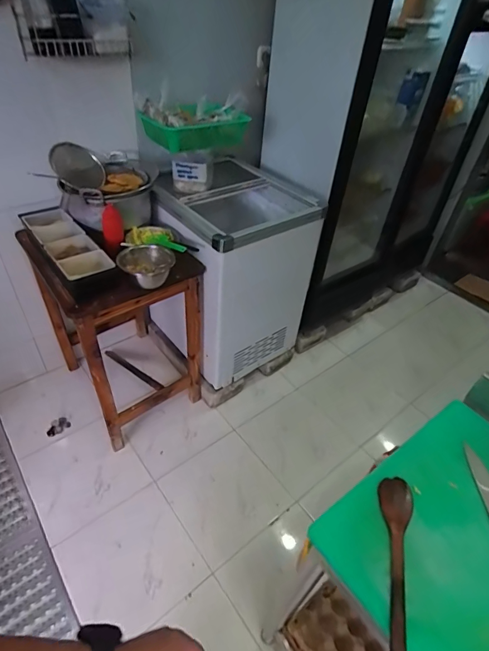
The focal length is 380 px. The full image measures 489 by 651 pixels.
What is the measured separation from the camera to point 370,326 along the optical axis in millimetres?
2063

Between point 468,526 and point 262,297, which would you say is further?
point 262,297

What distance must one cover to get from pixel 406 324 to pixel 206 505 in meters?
1.367

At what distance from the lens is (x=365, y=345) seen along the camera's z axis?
6.655 feet

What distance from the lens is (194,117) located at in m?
1.342

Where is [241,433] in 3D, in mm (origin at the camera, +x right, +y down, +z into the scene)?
(-13, 457, 1604)

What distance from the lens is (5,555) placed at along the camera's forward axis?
4.021 ft

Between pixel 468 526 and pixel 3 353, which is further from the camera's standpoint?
pixel 3 353

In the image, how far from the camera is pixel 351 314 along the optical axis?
2.030 metres

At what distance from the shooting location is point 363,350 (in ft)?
6.628

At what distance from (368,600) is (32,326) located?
1571mm

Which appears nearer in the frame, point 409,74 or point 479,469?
point 479,469

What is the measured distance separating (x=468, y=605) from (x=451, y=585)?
0.095ft

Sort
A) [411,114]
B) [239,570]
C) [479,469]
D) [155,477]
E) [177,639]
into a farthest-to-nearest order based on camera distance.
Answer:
[411,114], [155,477], [239,570], [479,469], [177,639]

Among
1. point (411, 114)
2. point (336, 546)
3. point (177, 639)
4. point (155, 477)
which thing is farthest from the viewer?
point (411, 114)

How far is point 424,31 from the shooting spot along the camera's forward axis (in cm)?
139.8

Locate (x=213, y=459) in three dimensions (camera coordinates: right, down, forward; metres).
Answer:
(-0.127, 0.543, 1.527)

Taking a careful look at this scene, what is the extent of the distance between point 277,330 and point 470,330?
43.09 inches

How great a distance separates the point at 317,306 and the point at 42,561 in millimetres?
1498

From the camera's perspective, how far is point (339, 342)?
2033 millimetres

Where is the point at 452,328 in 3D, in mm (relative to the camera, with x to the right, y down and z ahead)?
(1111, 16, 2018)

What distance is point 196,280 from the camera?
1.281 meters

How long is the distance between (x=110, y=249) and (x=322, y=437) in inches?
45.18
